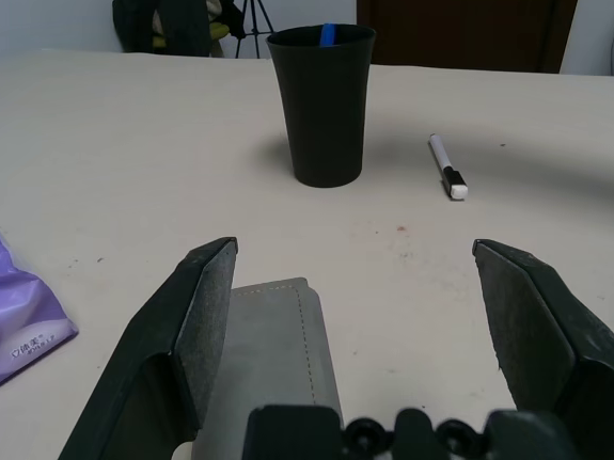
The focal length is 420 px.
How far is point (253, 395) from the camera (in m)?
0.17
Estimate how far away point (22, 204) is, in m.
0.36
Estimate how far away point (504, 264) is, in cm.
10.1
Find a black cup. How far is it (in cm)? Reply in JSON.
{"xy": [323, 80], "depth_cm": 29.7}
